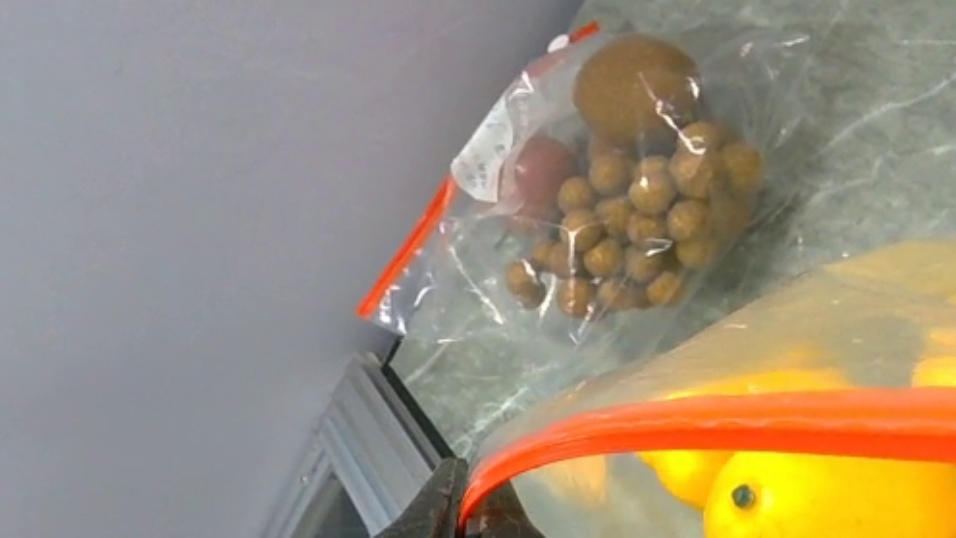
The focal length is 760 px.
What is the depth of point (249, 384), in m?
0.638
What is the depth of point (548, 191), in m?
0.422
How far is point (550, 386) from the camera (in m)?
0.519
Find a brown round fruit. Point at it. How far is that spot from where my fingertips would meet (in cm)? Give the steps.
Where the fingertips would meet: at (486, 468), depth ~ 14.9 cm
Brown round fruit: at (635, 89), depth ~ 38.7 cm
Forward = object depth - fingertip depth = 38.7 - 14.9 = 23.8 cm
Right of the fingertips ~ 7.1 cm
Down from the fingertips ~ -16.7 cm
Distance = sqrt(forward**2 + right**2 + down**2) = sqrt(23.8**2 + 7.1**2 + (-16.7)**2) = 29.9 cm
